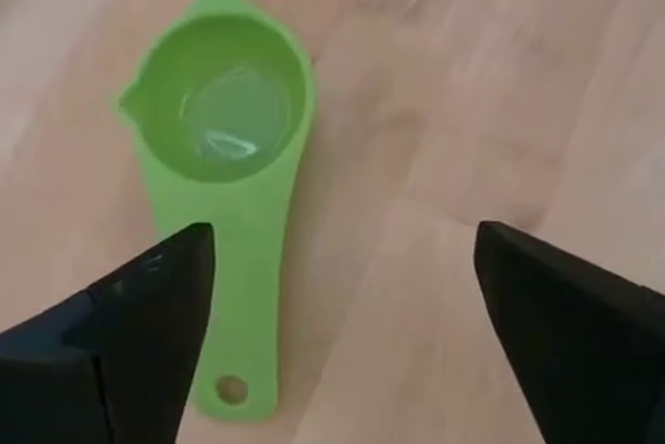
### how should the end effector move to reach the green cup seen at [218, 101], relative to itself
left by 39 mm, up by 16 mm and forward by 75 mm

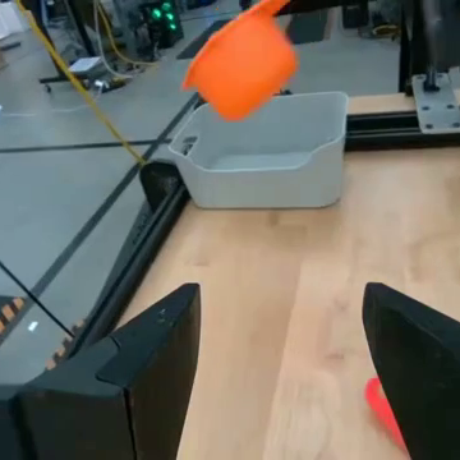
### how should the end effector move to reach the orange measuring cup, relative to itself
left by 10 mm, up by 66 mm and forward by 230 mm

